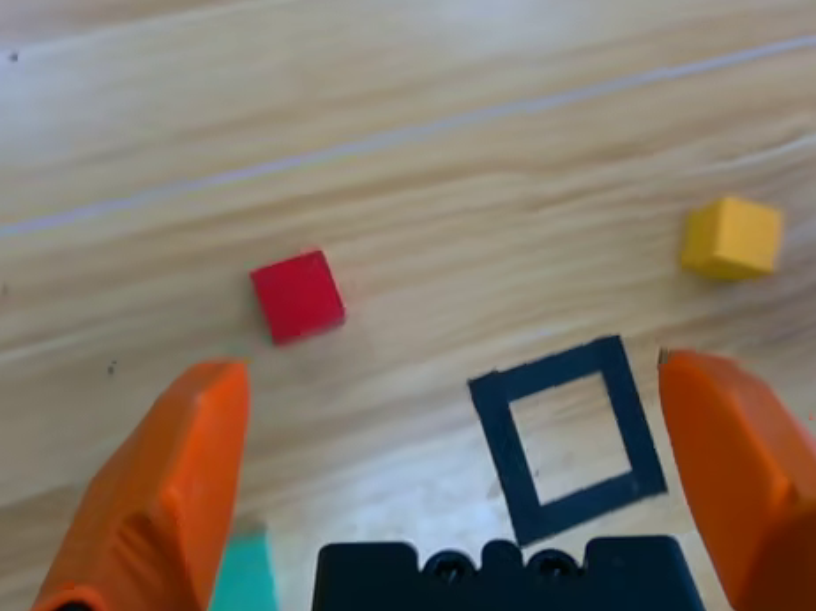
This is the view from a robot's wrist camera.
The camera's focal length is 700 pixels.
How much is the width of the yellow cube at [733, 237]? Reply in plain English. The estimated width of the yellow cube at [733, 237] is 5.5 cm.
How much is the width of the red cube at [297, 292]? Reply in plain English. The estimated width of the red cube at [297, 292] is 3.8 cm.
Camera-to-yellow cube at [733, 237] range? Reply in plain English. From the lens, the yellow cube at [733, 237] is about 40.8 cm away.
